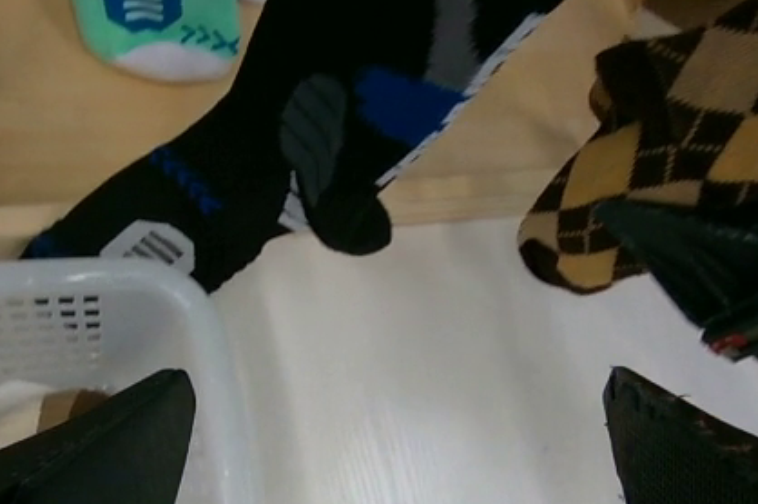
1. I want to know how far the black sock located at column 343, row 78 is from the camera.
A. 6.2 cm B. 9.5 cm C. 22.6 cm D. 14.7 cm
C
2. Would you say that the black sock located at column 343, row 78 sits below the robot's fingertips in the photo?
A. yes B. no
B
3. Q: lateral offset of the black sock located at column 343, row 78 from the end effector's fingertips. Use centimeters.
Left: 1.6 cm
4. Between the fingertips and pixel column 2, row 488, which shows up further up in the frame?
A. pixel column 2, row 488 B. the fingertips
B
